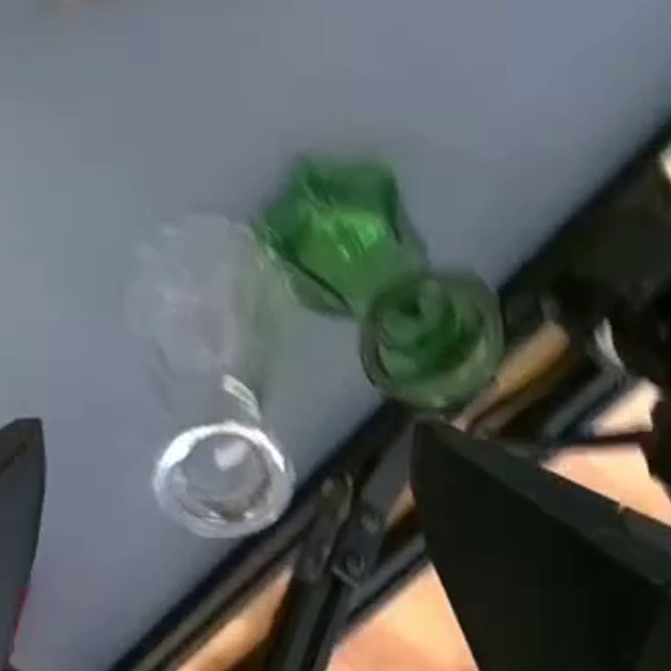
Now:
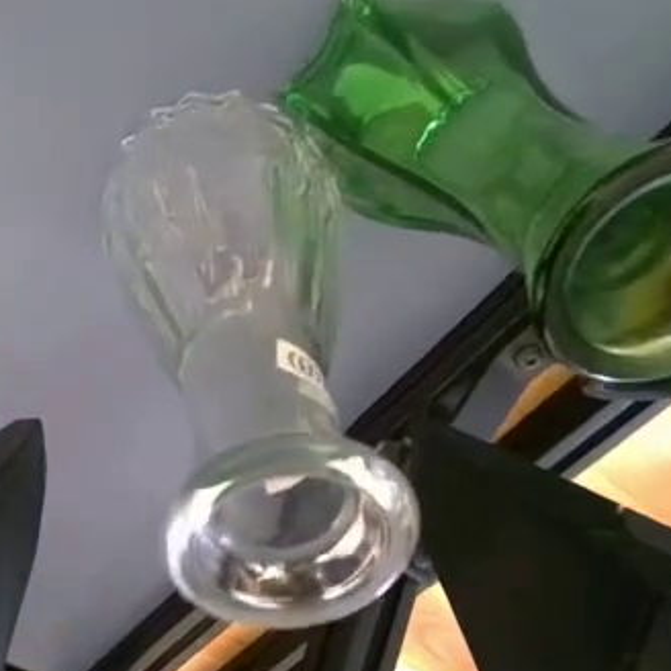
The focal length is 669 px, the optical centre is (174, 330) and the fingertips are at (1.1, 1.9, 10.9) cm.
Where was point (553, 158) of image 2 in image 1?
[391, 271]
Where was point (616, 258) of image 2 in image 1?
[409, 328]
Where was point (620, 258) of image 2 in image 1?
[411, 328]
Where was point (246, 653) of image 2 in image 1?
out of view
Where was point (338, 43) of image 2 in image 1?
[294, 187]
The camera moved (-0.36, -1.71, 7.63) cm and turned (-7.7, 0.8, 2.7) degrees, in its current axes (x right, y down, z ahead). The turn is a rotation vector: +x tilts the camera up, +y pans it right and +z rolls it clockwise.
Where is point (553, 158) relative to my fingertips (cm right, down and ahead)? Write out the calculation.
Match in image 1: (391, 271)
Lens distortion: small
With the camera's turn undone = (391, 271) rotated by (7.7, -0.8, -2.7) degrees = (380, 169)
Shift in x = 380 − 553 = -173 px
Pixels from centre = 380 − 174 = 206 px
Depth = (focal length × move right − pixels from centre × move ahead) ÷ shift = (669 × (-0.36) − 206 × 7.63) ÷ (-173) = (-240.84 − 1571.78) ÷ (-173) = -1812.62 ÷ (-173) = 10.5 cm
Right of the camera = (x − centre x) × depth ÷ focal length = (553 − 174) × 10.5 ÷ 669 = 5.9 cm
Down from the camera = (y − centre y) × depth ÷ focal length = (158 − 330) × 10.5 ÷ 669 = -2.7 cm
Offset = (right, down, depth) − fingertips = (5.9, -2.7, 10.5) − (1.1, 1.9, 10.9) = (4.8, -4.6, -0.4) cm
Would closing now pinch that exact spot? no
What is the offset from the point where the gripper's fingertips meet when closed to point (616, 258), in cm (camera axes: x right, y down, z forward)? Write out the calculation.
Match in image 1: (409, 328)
Lens distortion: small
With the camera's turn undone = (409, 328) rotated by (7.7, -0.8, -2.7) degrees = (398, 227)
Shift in x = 398 − 616 = -218 px
Pixels from centre = 398 − 174 = 224 px
Depth = (focal length × move right − pixels from centre × move ahead) ÷ shift = (669 × (-0.36) − 224 × 7.63) ÷ (-218) = (-240.84 − 1709.12) ÷ (-218) = -1949.96 ÷ (-218) = 8.9 cm
Right of the camera = (x − centre x) × depth ÷ focal length = (616 − 174) × 8.9 ÷ 669 = 5.9 cm
Down from the camera = (y − centre y) × depth ÷ focal length = (258 − 330) × 8.9 ÷ 669 = -1.0 cm
Offset = (right, down, depth) − fingertips = (5.9, -1.0, 8.9) − (1.1, 1.9, 10.9) = (4.8, -2.9, -2.0) cm
Would closing now pinch that exact spot? no
